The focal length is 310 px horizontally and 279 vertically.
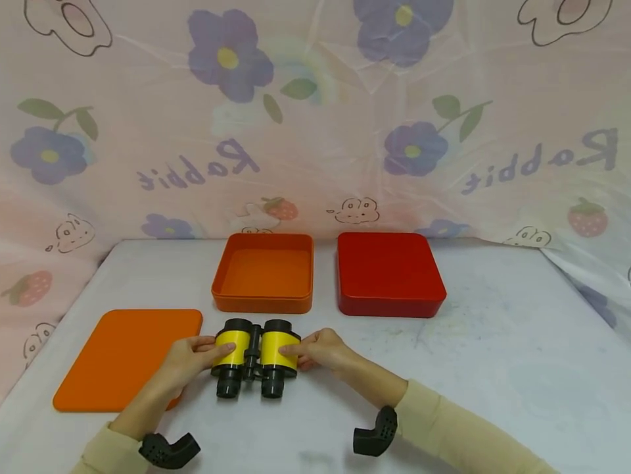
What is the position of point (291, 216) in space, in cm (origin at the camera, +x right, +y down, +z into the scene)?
(-5.1, -4.7, 65.4)

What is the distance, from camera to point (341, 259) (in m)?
0.597

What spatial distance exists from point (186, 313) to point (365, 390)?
35.8cm

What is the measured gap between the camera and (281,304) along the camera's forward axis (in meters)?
0.569

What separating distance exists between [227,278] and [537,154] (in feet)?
1.999

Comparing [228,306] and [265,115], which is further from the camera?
[228,306]

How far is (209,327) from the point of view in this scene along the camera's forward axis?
550 millimetres

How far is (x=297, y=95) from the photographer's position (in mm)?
430

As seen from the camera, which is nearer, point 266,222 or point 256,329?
point 256,329

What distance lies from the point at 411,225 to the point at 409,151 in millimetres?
202

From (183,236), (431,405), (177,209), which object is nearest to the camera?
(431,405)

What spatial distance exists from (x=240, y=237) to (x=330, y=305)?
0.242m

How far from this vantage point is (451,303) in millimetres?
601

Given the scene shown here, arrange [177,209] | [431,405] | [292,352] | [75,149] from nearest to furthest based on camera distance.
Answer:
[431,405]
[292,352]
[75,149]
[177,209]

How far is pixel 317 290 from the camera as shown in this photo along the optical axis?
24.08 inches

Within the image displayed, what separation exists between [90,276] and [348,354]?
1.846 ft

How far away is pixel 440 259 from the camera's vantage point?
693 mm

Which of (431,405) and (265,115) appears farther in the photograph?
(265,115)

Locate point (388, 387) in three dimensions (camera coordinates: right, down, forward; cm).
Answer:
(8.9, 20.4, 38.0)

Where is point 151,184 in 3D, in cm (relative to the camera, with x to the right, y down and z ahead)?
(-32.6, -11.6, 59.8)

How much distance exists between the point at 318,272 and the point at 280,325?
0.562ft

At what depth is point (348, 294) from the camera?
21.54 inches

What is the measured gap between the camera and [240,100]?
44.1cm
